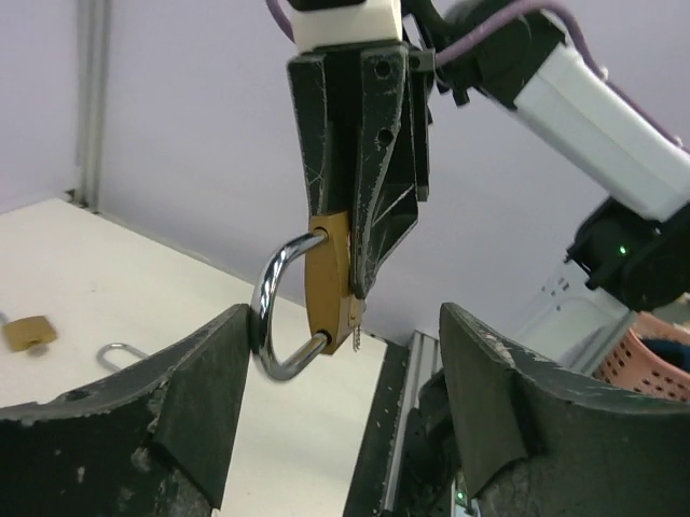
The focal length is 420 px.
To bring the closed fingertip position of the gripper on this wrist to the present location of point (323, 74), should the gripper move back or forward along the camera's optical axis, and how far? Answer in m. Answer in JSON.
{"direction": "forward", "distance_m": 0.064}

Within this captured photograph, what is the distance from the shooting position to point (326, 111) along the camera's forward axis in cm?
21.8

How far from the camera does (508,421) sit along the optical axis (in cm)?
8.5

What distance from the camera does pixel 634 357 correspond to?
716 millimetres

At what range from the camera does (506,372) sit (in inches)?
3.40

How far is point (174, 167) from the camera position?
0.809 m

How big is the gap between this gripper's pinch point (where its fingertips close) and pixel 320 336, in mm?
48

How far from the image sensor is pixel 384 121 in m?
0.210

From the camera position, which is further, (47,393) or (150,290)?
(150,290)

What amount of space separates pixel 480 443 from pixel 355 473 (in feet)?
1.557

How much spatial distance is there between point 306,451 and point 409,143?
434mm

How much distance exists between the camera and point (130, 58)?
2.431ft

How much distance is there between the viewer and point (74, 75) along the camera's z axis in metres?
0.747

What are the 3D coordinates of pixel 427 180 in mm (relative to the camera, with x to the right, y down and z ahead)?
(46, -47, 257)

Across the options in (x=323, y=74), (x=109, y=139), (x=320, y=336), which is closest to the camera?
(x=320, y=336)

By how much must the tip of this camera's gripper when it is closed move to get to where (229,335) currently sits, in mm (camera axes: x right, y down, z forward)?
(-33, 3, -29)

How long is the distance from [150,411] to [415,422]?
0.589m

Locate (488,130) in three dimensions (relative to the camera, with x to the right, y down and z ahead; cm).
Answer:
(21.5, -19.9, 65.6)

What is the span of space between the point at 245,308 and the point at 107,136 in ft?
2.773

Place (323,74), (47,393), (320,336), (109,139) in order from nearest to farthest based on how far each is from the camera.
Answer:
1. (320,336)
2. (323,74)
3. (47,393)
4. (109,139)

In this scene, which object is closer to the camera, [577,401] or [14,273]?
[577,401]

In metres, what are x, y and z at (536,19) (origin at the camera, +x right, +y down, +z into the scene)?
(0.126, -0.162, 0.283)

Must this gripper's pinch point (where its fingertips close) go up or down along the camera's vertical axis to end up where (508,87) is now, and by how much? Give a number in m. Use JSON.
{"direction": "up", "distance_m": 0.144}

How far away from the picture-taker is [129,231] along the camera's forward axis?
2.621ft

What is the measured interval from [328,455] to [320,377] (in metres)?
0.131

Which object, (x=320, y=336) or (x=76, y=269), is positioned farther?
(x=76, y=269)

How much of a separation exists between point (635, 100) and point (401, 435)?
0.584m
